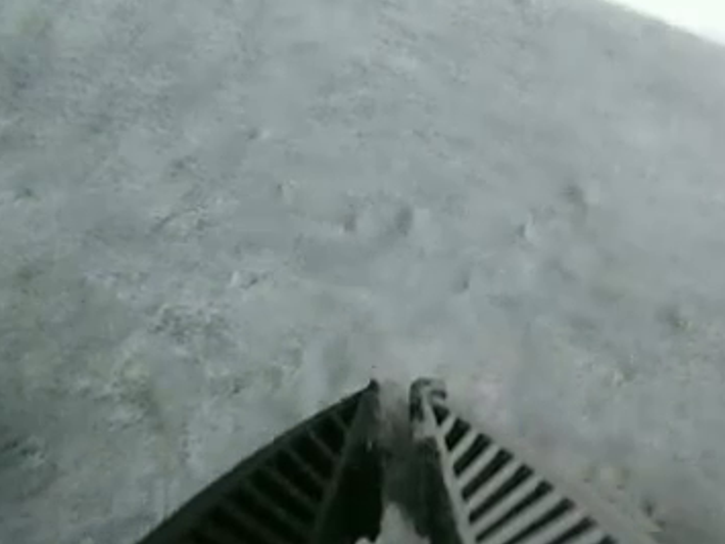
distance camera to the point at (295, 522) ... 10.4 centimetres
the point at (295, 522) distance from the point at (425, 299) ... 16.9 centimetres
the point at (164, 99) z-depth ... 29.0 centimetres
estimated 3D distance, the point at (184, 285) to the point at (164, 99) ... 7.4 centimetres
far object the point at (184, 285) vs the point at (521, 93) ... the point at (521, 93)
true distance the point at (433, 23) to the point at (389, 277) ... 14.9 centimetres
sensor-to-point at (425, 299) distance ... 27.0 centimetres
